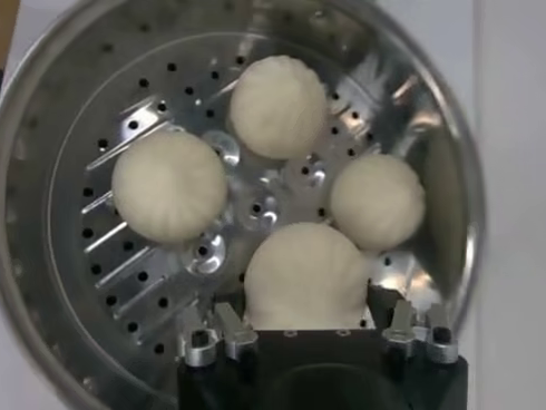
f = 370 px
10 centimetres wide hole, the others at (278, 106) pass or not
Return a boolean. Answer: True
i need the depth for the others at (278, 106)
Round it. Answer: 0.25 metres.
